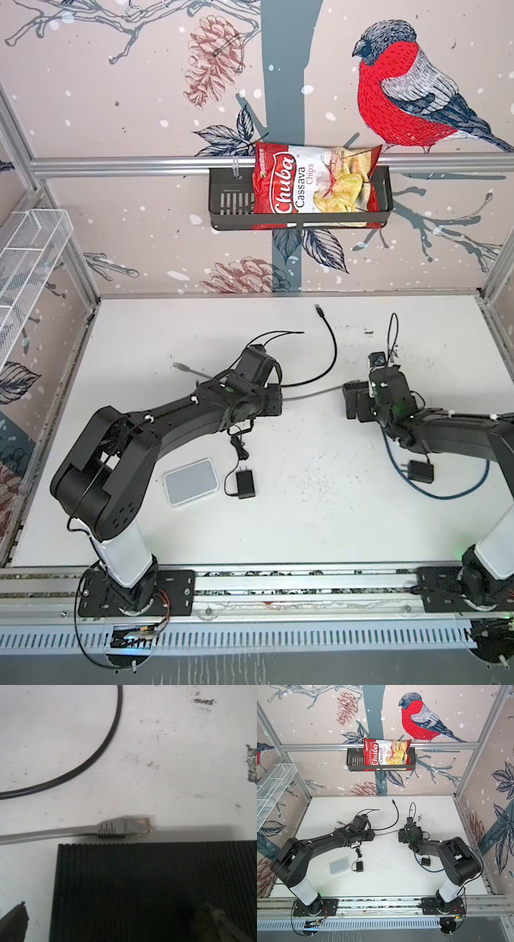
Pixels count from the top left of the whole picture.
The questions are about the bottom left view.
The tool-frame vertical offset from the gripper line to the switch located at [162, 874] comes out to 0.2 inches up.
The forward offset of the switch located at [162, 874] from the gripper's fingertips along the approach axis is 0.8 inches.
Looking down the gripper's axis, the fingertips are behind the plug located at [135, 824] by 2.4 inches.
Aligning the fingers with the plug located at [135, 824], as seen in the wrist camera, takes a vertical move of 0.6 inches up.
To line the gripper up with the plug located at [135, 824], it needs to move 0.7 inches to the right.
